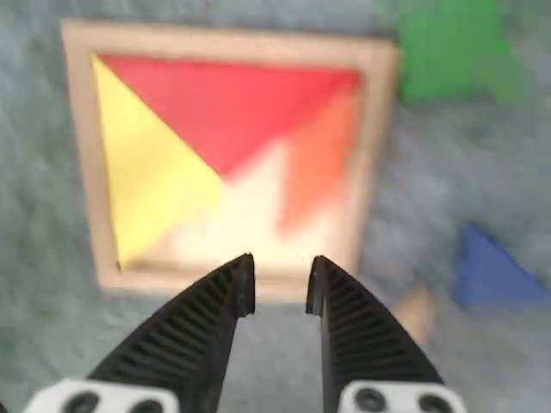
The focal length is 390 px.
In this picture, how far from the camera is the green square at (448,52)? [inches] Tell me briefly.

It's 5.3 inches away.

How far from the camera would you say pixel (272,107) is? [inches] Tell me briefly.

5.7 inches from the camera.

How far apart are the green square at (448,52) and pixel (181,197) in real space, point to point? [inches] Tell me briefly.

About 4.5 inches, straight-line.

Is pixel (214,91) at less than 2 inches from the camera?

no

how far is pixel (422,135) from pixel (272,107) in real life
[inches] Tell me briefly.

About 2.3 inches apart.

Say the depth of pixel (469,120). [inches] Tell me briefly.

Maybe 5.9 inches.

